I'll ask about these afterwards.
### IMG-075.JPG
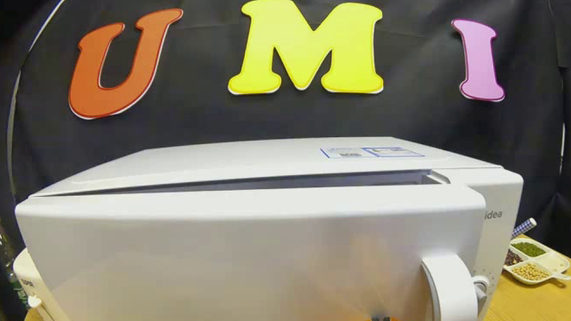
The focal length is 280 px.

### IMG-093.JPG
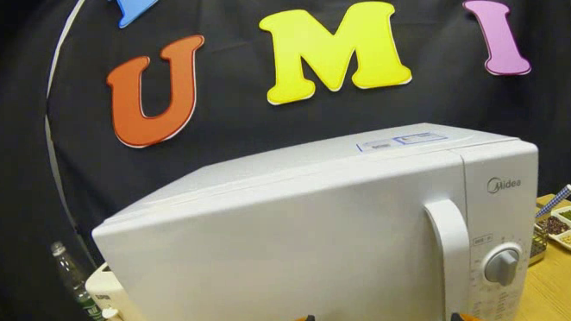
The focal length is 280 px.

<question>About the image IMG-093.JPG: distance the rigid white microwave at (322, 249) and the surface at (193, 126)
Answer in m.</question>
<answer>About 0.546 m, straight-line.</answer>
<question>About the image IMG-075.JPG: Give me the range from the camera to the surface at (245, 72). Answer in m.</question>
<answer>Looks like 0.574 m.</answer>
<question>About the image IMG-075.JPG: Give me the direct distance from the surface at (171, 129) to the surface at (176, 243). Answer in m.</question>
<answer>Looks like 0.492 m.</answer>
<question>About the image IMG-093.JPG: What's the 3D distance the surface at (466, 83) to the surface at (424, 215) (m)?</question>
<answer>Best guess: 0.593 m.</answer>
